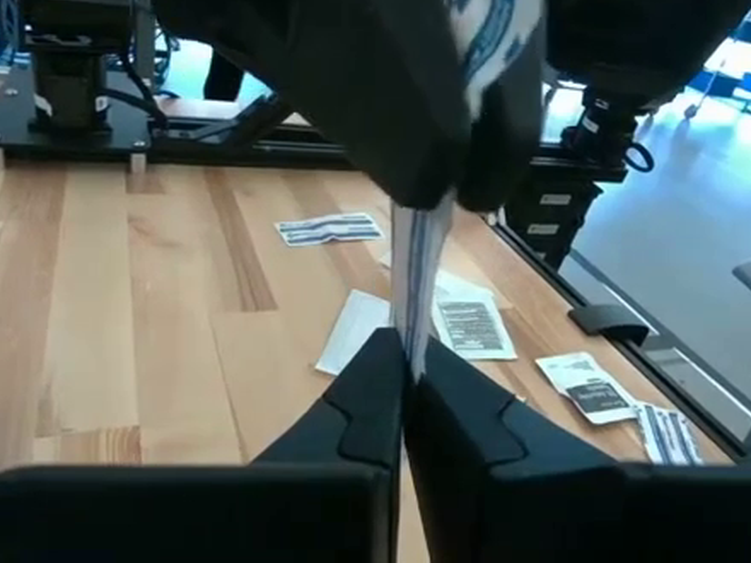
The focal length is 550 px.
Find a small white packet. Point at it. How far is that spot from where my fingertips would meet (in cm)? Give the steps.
Where the fingertips would meet: at (403, 358), depth ~ 11.0 cm
Small white packet: at (581, 381), depth ~ 35.7 cm
Ahead = object depth - fingertip depth = 35.7 - 11.0 = 24.7 cm
Right of the fingertips ~ 13.9 cm
Down from the fingertips ~ 5.9 cm
Straight-line distance = sqrt(ahead**2 + right**2 + down**2) = sqrt(24.7**2 + 13.9**2 + 5.9**2) = 29.0 cm
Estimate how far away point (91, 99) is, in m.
0.470
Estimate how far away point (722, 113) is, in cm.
454.8
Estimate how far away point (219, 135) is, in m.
0.526
